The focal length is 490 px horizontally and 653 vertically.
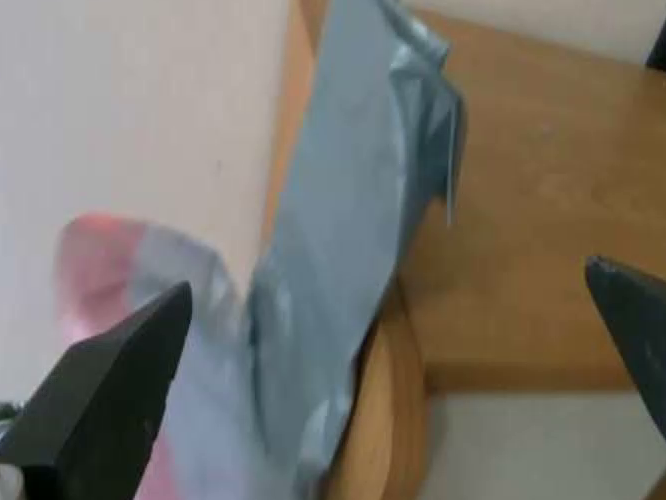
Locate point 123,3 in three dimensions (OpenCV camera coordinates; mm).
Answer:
(-172, -153, 401)

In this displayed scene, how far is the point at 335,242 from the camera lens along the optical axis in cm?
18.3

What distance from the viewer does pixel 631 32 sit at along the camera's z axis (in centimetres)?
51.1

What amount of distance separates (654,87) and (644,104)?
6.8 cm

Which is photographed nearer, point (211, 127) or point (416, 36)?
point (416, 36)

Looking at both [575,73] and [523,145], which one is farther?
[575,73]

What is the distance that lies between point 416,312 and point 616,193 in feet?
0.60

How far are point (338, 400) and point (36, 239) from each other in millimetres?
426

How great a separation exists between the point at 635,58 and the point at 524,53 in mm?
193

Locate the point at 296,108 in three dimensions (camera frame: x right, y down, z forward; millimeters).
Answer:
(-29, -85, 387)

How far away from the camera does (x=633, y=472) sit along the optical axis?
24.6 centimetres

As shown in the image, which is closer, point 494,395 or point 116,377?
point 116,377

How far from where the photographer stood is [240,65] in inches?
17.52

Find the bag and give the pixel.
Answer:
(361, 172)

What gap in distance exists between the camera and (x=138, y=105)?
44.4 centimetres

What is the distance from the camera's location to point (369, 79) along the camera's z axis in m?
0.17

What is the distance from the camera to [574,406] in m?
0.20

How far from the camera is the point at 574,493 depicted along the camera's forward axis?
0.785 ft
